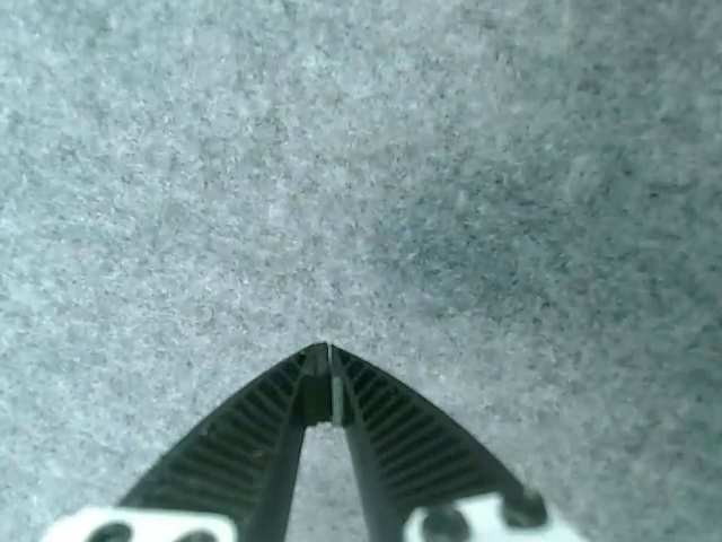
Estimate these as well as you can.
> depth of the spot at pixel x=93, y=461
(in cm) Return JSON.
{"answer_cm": 17.8}
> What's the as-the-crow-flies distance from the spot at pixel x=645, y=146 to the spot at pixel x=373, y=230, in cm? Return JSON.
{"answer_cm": 8.0}
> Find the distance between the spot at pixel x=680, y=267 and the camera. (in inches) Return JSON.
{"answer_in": 5.9}
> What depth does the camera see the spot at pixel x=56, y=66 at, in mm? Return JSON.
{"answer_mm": 149}
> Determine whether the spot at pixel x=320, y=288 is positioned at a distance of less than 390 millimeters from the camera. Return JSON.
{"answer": true}
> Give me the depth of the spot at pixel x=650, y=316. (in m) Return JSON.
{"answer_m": 0.153}
